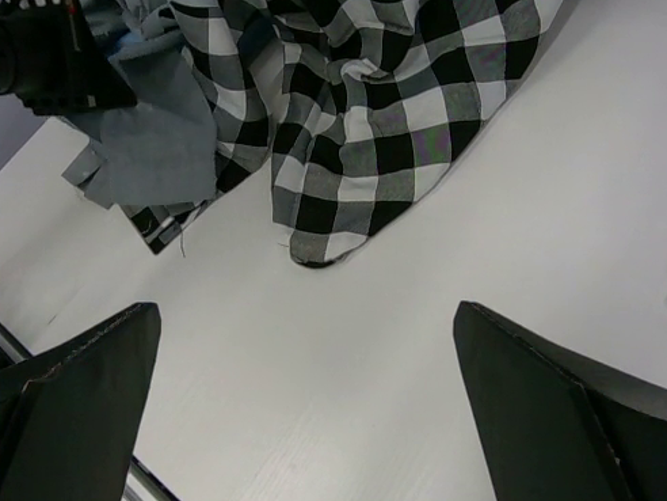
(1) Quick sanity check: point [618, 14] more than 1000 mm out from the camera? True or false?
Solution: False
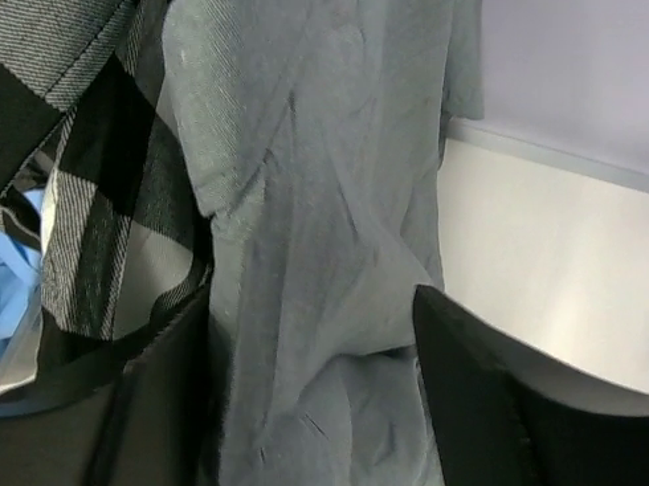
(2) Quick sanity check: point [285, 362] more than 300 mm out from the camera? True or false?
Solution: False
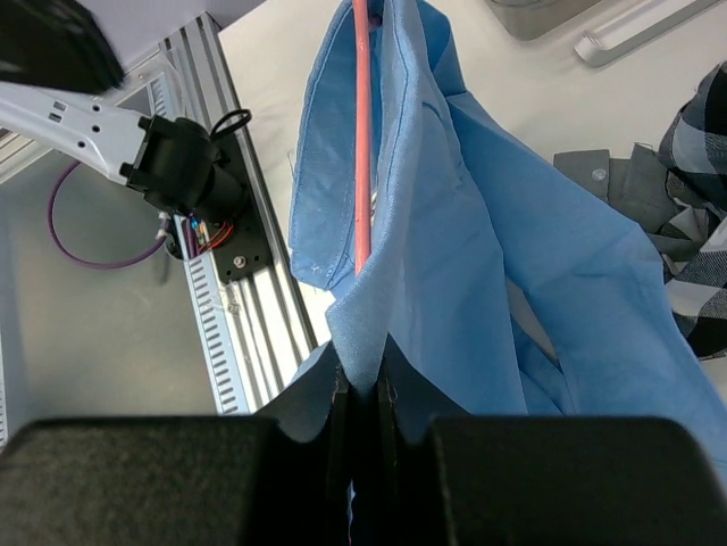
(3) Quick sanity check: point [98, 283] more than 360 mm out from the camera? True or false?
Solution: True
